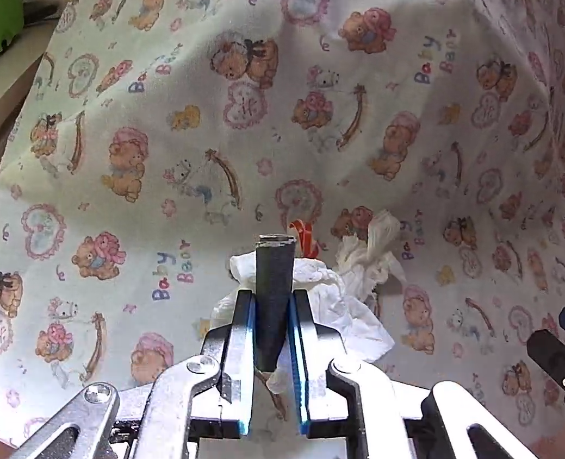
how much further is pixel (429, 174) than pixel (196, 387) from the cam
15.1 cm.
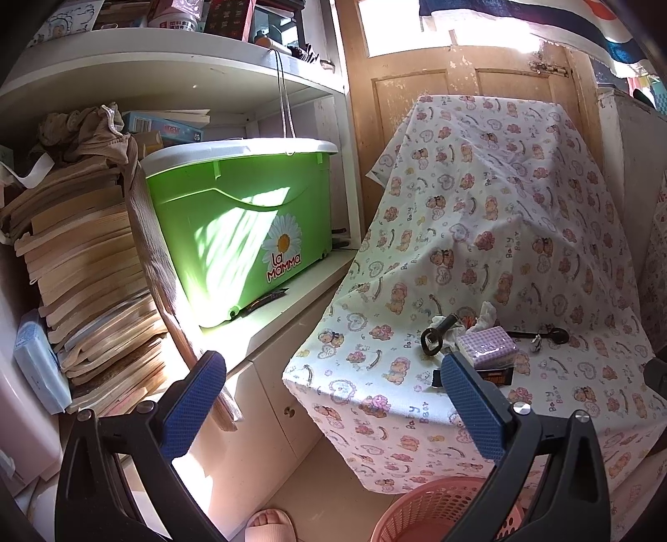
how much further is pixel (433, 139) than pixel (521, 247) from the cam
15.0 cm.
